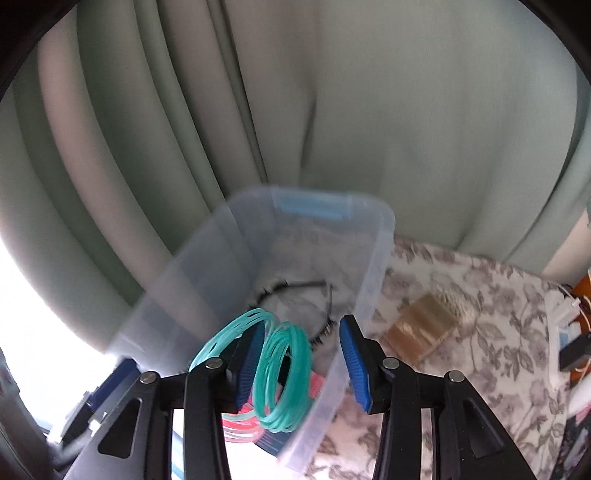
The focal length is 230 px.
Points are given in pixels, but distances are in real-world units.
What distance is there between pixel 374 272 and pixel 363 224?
0.09 meters

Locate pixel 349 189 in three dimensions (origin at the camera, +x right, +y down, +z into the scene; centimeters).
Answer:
(8.3, -10.4, 34.3)

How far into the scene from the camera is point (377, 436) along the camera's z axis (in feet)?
0.63

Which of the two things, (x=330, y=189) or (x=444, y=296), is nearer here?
(x=444, y=296)

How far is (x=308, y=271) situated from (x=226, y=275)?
0.455ft

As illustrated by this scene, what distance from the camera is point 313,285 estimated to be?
0.36m

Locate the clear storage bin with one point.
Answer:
[373, 266]

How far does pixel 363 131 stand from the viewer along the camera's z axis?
25.4 cm

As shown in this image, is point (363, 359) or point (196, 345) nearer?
point (363, 359)

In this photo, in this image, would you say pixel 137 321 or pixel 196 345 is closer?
pixel 137 321

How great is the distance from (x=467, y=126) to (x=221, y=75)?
0.32m

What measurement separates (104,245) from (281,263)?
0.29m

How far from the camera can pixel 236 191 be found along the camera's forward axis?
1.220 feet

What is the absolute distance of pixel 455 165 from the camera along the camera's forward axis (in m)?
0.23

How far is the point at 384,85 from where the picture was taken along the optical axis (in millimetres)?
190

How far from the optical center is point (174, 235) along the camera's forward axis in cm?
27.2

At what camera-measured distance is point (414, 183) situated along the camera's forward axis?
28.1 centimetres

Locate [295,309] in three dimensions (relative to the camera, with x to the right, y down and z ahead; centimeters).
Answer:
(-0.2, 8.3, 33.8)
